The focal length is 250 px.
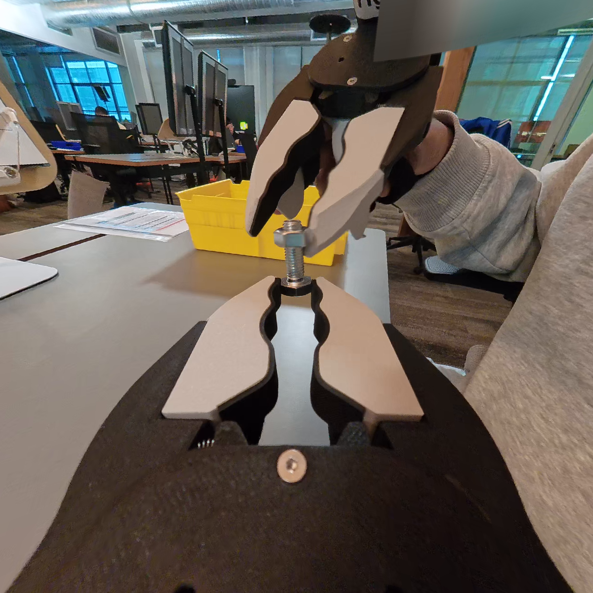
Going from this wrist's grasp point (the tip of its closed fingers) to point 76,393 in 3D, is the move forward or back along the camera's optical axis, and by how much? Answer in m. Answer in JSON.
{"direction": "forward", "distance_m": 0.064}

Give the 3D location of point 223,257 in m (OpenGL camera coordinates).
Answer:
(-0.136, 0.073, -0.464)

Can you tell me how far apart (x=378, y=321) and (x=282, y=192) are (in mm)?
106

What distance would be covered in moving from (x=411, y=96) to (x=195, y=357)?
167mm

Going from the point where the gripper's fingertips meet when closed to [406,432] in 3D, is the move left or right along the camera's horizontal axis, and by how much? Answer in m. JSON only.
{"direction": "right", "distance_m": 0.028}

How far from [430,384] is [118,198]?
2.932m

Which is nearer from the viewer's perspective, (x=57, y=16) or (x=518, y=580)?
(x=518, y=580)

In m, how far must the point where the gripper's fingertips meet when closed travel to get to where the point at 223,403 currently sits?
0.089

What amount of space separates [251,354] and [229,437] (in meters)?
0.027

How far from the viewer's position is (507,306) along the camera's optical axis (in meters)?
1.690

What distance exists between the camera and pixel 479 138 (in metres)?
0.247

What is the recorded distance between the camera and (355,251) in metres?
0.513

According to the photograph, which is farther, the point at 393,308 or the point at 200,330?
the point at 393,308

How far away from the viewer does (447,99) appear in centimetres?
218.8

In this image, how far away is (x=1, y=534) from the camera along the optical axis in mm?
134

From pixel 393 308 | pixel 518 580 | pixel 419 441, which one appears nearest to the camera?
pixel 518 580

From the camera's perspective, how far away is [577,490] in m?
0.146

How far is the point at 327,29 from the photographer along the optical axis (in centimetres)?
261.0

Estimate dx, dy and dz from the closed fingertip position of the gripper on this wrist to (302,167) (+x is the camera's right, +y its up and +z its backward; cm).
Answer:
(0.6, 8.2, -3.2)

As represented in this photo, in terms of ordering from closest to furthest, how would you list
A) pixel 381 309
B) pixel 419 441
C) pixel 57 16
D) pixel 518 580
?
pixel 518 580 < pixel 419 441 < pixel 381 309 < pixel 57 16

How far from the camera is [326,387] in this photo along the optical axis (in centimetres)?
7.0

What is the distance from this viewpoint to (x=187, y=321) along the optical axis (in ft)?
0.973

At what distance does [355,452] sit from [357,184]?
11.7 centimetres

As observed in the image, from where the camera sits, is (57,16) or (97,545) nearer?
(97,545)

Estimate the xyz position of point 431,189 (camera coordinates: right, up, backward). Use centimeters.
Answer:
(13.2, 10.4, -24.3)

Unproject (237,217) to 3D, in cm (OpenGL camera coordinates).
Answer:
(-10.1, 13.4, -42.2)

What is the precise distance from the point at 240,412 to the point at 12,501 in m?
0.192
